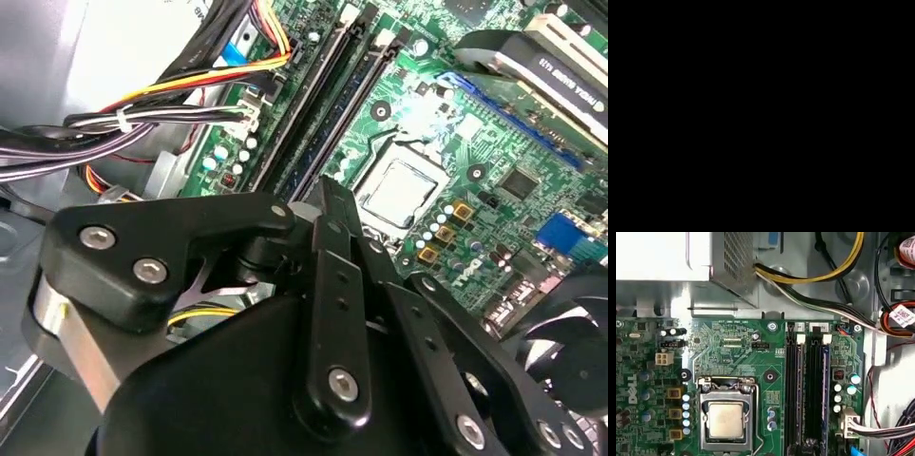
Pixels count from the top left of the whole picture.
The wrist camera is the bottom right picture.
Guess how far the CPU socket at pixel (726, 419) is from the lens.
The CPU socket at pixel (726, 419) sits about 23.6 centimeters away.

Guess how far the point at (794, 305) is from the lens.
The point at (794, 305) sits about 24.1 centimeters away.

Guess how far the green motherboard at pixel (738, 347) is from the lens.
The green motherboard at pixel (738, 347) sits about 23.8 centimeters away.

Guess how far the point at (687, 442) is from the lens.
The point at (687, 442) sits about 24.6 centimeters away.

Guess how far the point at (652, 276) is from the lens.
The point at (652, 276) sits about 9.3 centimeters away.

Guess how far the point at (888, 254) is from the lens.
The point at (888, 254) sits about 22.6 centimeters away.

